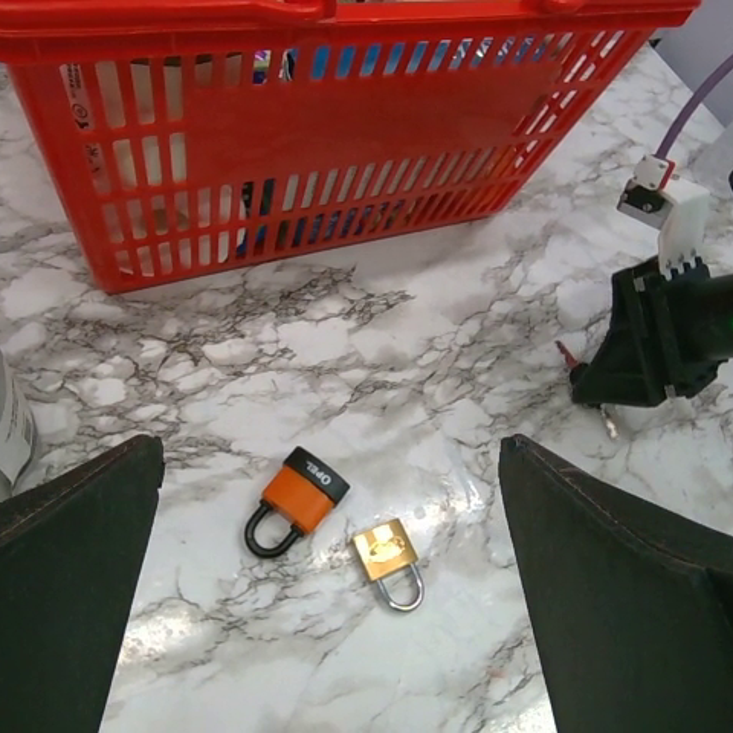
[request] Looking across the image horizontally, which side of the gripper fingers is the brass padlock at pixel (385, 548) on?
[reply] right
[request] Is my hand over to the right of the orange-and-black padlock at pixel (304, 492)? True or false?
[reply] true
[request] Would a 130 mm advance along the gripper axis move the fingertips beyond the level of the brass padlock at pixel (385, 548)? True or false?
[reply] true
